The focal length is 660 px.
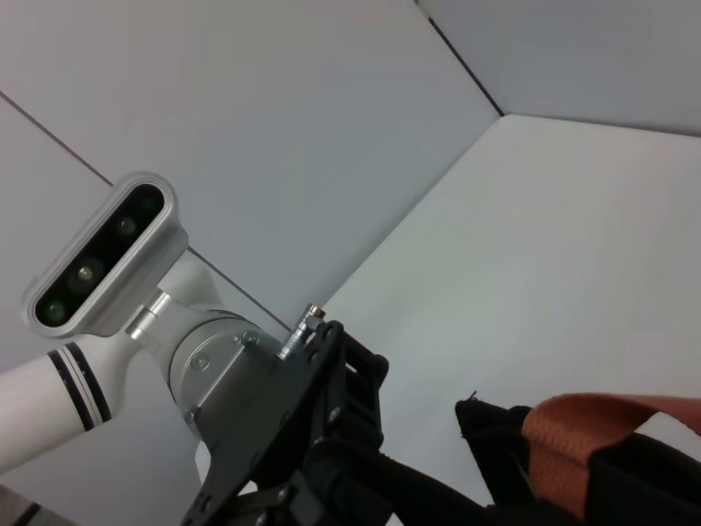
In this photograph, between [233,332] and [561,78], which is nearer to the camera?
[233,332]

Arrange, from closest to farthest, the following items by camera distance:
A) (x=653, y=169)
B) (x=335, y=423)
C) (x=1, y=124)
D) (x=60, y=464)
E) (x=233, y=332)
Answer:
1. (x=335, y=423)
2. (x=233, y=332)
3. (x=653, y=169)
4. (x=1, y=124)
5. (x=60, y=464)

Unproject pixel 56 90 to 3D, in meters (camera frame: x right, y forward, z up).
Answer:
(-0.332, 0.737, 0.191)

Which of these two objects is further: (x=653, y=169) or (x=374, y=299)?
(x=374, y=299)

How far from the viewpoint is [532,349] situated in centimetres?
57.5

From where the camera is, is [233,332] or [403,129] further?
[403,129]

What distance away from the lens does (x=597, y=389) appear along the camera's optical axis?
50.4 cm

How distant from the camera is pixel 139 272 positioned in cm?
29.7

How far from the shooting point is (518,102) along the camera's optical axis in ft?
2.795

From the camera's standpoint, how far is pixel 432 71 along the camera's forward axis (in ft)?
2.911

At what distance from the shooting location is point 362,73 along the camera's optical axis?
85.5cm

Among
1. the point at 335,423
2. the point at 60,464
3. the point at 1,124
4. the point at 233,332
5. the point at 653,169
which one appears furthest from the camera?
the point at 60,464

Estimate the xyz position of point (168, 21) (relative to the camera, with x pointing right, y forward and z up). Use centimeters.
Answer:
(-21.4, 75.6, 27.4)

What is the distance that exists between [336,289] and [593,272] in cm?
42.3

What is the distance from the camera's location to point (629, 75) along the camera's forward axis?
0.638 meters

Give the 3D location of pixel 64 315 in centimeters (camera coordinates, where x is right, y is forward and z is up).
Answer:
(-12.1, 27.5, -2.1)

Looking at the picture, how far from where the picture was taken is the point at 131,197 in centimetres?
27.6

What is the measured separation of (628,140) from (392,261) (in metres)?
0.306

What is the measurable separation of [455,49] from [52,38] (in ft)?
1.595

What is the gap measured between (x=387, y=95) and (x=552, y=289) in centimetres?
39.0

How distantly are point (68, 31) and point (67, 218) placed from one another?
20.9 cm

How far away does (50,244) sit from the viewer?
30.90 inches

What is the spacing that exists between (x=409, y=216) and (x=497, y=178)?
139mm
